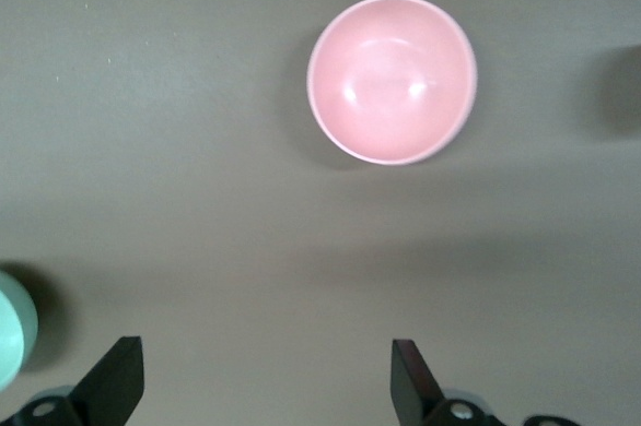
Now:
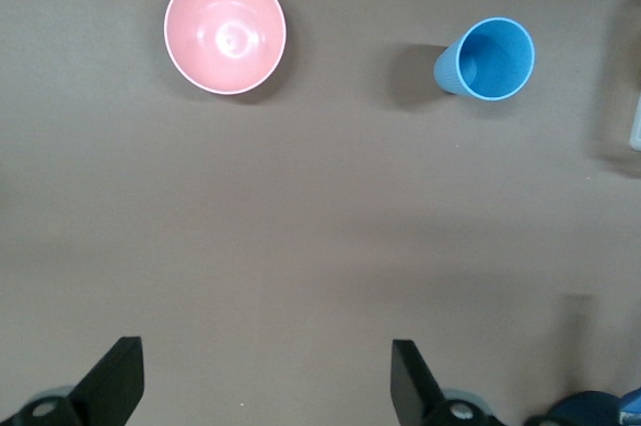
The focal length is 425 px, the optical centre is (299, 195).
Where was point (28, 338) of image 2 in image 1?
out of view
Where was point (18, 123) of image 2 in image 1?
[131, 229]
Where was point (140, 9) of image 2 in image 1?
[262, 66]
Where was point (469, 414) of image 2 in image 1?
on the gripper
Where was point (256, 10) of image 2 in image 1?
[420, 44]
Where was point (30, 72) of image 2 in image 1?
[138, 166]
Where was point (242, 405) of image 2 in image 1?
out of view
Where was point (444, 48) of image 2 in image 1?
out of view
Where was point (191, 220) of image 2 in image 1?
[353, 316]
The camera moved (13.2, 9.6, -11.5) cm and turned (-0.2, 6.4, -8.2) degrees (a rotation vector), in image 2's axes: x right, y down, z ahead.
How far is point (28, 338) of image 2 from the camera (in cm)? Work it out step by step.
Match in image 1: out of view, so can't triangulate
Depth ≈ 58.8 cm
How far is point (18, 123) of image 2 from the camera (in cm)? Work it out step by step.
Match in image 1: (131, 229)
Lens distortion: small
Corrected for the turn = (131, 229) rotated by (0.2, -6.4, 8.2) degrees = (70, 200)
Parallax in y = 200 − 123 = 77 px
Pixels from centre = 200 − 195 = 5 px
Depth = (focal length × move down − pixels from centre × move ahead) / parallax = (425 × 9.6 − 5 × (-11.5)) / 77 = (4080 − (-57.5)) / 77 = 4137.5 / 77 = 53.7 cm
